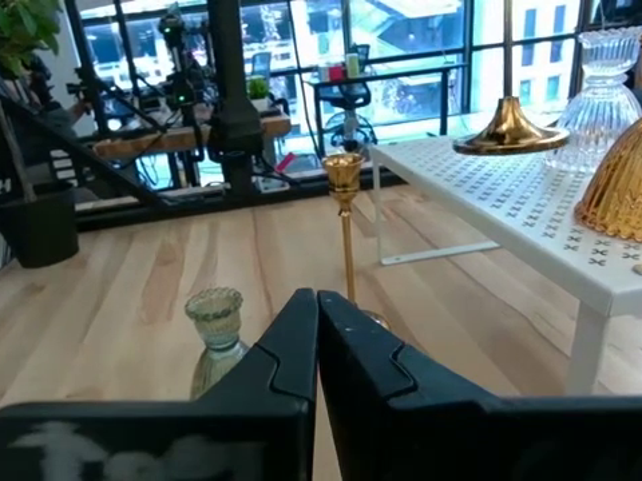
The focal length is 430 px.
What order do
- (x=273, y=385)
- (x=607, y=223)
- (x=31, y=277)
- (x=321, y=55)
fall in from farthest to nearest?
(x=321, y=55) → (x=31, y=277) → (x=607, y=223) → (x=273, y=385)

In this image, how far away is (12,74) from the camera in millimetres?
541

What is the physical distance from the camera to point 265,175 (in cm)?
80.3

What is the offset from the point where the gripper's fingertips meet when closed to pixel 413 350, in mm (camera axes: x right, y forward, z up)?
(15, -35, 0)

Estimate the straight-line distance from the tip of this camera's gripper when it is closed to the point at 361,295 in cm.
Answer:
34.5

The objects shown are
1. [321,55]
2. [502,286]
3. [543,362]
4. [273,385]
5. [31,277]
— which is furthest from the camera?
[321,55]

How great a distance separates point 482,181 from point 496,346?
137mm

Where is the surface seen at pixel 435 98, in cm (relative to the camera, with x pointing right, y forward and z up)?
(94.1, 369.1, 118.5)

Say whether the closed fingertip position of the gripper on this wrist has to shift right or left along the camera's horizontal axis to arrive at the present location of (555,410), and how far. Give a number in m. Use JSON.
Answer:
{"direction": "right", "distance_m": 0.018}

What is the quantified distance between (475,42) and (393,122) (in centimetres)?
92.3

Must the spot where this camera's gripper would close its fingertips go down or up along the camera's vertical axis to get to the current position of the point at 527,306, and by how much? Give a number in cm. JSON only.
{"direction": "down", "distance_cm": 4.2}

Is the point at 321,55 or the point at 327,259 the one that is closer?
the point at 327,259

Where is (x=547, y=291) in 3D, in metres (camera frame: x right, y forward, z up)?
(0.214, 0.431, -0.049)

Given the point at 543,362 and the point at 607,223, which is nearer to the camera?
the point at 607,223

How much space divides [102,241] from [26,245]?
0.109 meters

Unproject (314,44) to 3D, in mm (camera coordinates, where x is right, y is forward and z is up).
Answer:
(-53, 3441, 1555)

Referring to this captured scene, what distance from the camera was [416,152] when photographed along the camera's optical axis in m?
0.423

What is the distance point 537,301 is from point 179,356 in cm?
33.0

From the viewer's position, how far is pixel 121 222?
714mm

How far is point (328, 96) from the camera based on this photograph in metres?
3.506

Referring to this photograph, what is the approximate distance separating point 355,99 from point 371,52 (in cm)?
39.0

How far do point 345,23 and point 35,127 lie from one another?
10.779ft

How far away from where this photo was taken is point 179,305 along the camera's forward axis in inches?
18.03

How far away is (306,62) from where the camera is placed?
346.4 centimetres

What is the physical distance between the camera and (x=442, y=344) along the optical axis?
0.370 meters

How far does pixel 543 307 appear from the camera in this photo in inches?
16.04

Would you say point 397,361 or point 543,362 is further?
point 543,362
